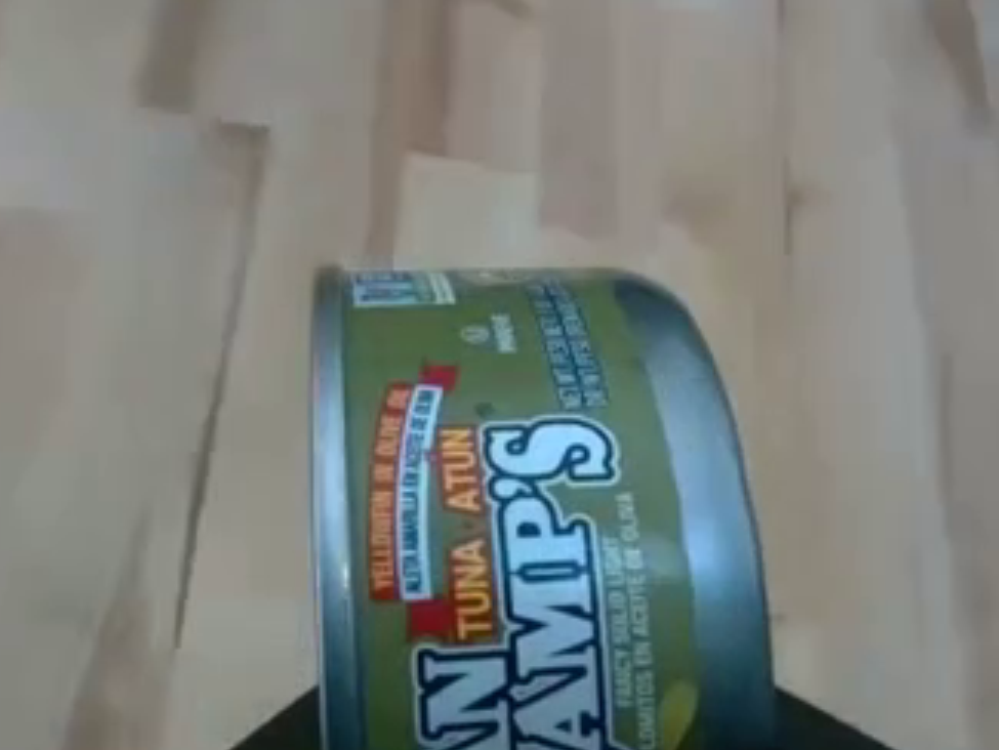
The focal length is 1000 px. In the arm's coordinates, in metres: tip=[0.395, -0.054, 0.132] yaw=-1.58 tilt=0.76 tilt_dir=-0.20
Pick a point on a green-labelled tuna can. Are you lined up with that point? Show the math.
Green-labelled tuna can: at (533, 625)
Going straight down, the gripper lands at: (543, 696)
Offset right in the picture: about -0.009 m
Offset up in the picture: about -0.001 m
Picture right, in the arm's axes = (cos(yaw), sin(yaw)) = (cos(-1.58), sin(-1.58)) = (-0.009, -1.000)
Picture up, in the arm's axes = (-sin(yaw), cos(yaw)) = (1.000, -0.009)
Move = offset right * picture right + offset up * picture up = -0.009 * (-0.009, -1.000) + (-0.001) * (1.000, -0.009) = (-0.001, 0.009) m
New position = tip + move = (0.395, -0.054) + (-0.001, 0.009) = (0.394, -0.045) m
Distance to move = sqrt((-0.001)^2 + 0.009^2) = 0.009 m
Lined up (within 0.02 m)? 0.009 < 0.02, so yes
